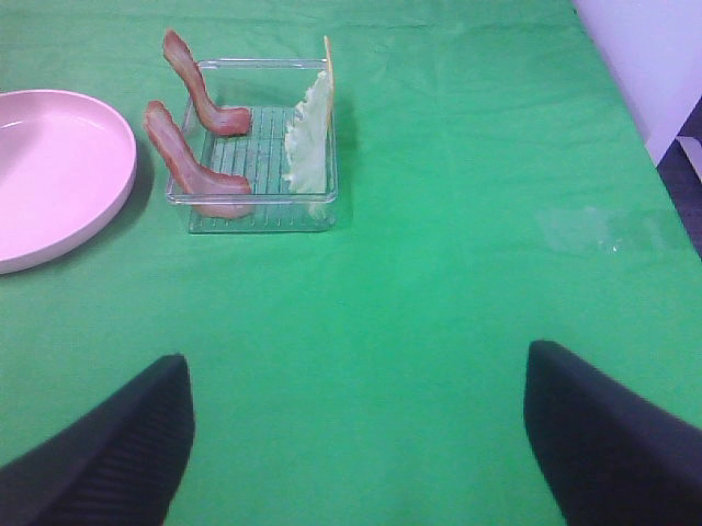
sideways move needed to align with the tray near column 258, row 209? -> left: 6.9 centimeters
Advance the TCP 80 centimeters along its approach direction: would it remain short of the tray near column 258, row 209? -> nope
